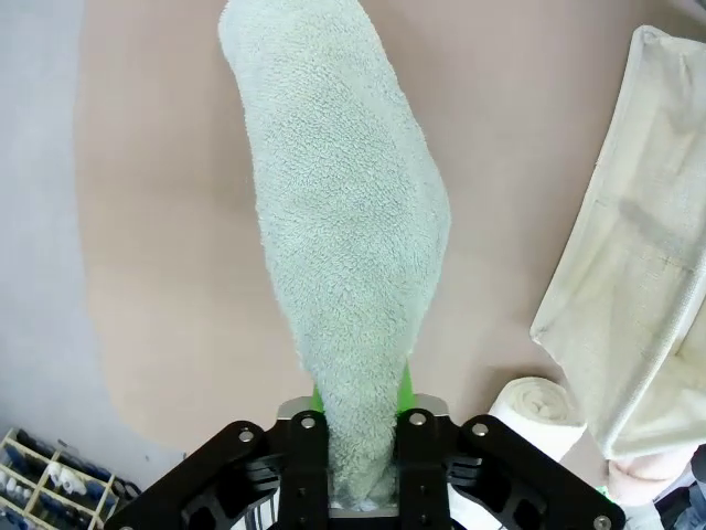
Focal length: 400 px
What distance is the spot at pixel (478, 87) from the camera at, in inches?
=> 9.0 in.
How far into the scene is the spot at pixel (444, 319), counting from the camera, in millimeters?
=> 316 mm.
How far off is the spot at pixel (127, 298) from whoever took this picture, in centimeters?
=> 31.9 cm.
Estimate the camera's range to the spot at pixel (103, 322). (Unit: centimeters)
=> 33.5 cm.
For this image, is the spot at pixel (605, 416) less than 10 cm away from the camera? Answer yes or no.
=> No.
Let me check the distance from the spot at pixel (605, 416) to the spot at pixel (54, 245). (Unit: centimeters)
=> 174.8 cm.
